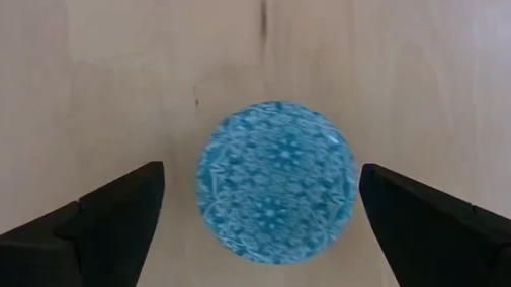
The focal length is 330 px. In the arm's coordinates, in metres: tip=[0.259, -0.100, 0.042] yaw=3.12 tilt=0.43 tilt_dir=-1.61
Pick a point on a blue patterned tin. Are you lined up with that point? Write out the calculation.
Blue patterned tin: at (275, 180)
Spot straight below the gripper: (256, 172)
Offset right in the image ≈ 0.008 m
Offset up in the image ≈ -0.003 m
Image right, in the arm's axes = (cos(yaw), sin(yaw)) = (cos(3.12), sin(3.12)) = (-1.000, 0.022)
Image up, in the arm's axes = (-sin(yaw), cos(yaw)) = (-0.022, -1.000)
Move = offset right × image right + offset up × image up = 0.008 × (-1.000, 0.022) + (-0.003) × (-0.022, -1.000) = (-0.008, 0.003) m
Target = tip + move = (0.259, -0.100) + (-0.008, 0.003) = (0.251, -0.097) m
Length of the move = √((-0.008)² + 0.003²) = 0.009 m
Lined up (within 0.02 m)? 0.009 < 0.02, so yes
